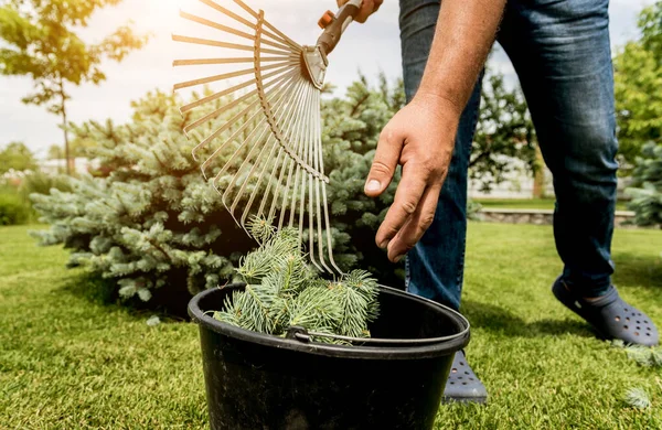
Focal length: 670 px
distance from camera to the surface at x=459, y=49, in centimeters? I'd estimate 83 centimeters.
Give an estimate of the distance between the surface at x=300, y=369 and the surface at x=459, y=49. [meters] 0.43 meters or so.
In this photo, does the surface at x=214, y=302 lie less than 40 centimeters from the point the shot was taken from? no
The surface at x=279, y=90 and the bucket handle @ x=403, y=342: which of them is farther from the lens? The surface at x=279, y=90 is further.
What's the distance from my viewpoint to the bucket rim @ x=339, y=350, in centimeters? Somewhere near 68 centimeters.
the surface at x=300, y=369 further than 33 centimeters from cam yes
